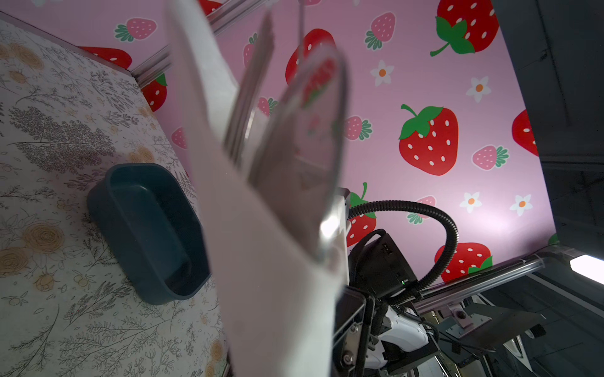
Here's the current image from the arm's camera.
[request] Can you tell me which is farther away, the spot at [457, 171] or the spot at [59, 312]?
[reply] The spot at [457, 171]
[request] The spot at [158, 292] from the spot at [59, 312], distance? Report lengths in millimeters. Roughly is fine. Say it as you would aloud.
[reply] One hundred eight millimetres
[request] Compare the spot at [158, 292] with the spot at [121, 30]: which one is closer to the camera?
[reply] The spot at [158, 292]
[request] How far does the spot at [416, 237] lie from the point of view of this shot? Report lengths in millimeters. Roughly is fine. Say it as you would aloud.
[reply] Six hundred eighty-one millimetres
[request] If I drew a straight line from the spot at [416, 237] to the spot at [121, 30], how long would it be? Report lengths in millimeters. Roughly is fine. Say it as you would aloud.
[reply] Nine hundred sixty-two millimetres
[request] How far apart are the spot at [69, 296] and the spot at [457, 171] in real space, point to point? Report lengths in millimeters. Roughly is fine. Say it as you would aloud.
[reply] Eight hundred eighty-three millimetres
[request] What depth does the camera see the spot at [69, 296] at? Report lengths in millimeters. Roughly is fine. Say it as you would aloud.
[reply] Two hundred seventy-four millimetres
